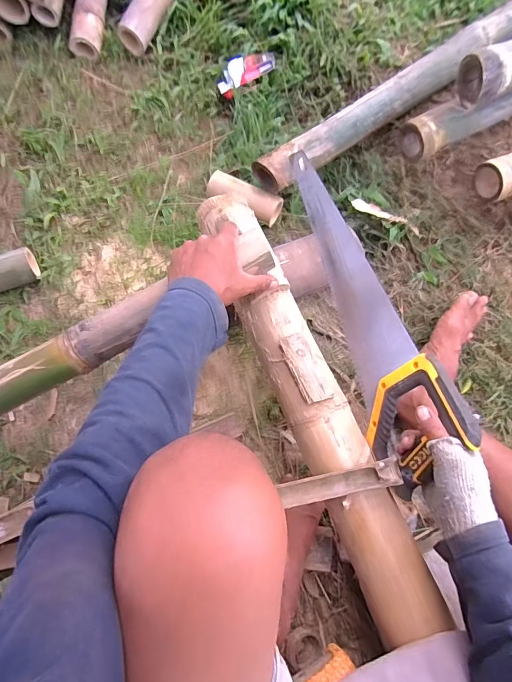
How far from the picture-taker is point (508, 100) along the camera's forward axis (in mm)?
700

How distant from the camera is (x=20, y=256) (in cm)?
73.0

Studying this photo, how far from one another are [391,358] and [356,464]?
14.8cm

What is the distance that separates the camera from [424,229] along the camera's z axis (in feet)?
2.47

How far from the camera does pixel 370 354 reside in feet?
1.83

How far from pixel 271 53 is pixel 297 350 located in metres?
0.75

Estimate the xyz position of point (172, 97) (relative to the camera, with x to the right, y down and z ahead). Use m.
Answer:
(-0.195, -0.565, 0.912)

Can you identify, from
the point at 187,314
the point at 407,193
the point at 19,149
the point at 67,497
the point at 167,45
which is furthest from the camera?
the point at 167,45

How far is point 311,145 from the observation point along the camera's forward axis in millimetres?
740

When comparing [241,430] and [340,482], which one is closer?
[340,482]

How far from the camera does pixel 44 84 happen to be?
0.92m

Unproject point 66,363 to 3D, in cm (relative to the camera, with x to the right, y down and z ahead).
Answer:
(-24.7, 3.0, 51.1)

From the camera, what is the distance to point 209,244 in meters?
0.49

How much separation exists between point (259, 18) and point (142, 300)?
0.82m

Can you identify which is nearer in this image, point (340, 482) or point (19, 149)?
point (340, 482)

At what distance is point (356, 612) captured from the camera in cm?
58.7

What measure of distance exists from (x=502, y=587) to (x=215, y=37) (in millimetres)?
1178

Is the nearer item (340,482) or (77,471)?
(77,471)

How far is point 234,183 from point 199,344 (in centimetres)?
46.5

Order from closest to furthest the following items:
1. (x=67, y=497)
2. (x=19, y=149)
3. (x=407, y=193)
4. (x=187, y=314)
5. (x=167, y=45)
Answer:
(x=67, y=497) < (x=187, y=314) < (x=407, y=193) < (x=19, y=149) < (x=167, y=45)

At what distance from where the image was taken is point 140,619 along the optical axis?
8.36 inches

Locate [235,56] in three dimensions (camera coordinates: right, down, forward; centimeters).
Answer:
(-4.8, -65.4, 90.3)

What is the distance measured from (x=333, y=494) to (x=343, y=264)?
1.097ft
